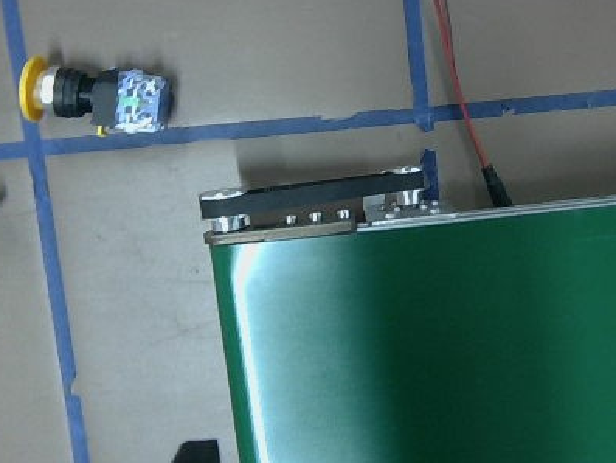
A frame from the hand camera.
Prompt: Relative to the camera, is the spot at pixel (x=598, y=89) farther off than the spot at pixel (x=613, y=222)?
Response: yes

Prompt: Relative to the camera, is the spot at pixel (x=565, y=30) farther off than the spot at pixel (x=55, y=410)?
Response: no

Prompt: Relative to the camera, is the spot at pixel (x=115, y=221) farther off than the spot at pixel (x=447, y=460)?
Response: yes

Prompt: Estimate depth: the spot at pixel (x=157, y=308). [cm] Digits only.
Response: 49.1

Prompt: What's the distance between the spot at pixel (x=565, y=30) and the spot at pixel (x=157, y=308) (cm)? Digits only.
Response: 32.0

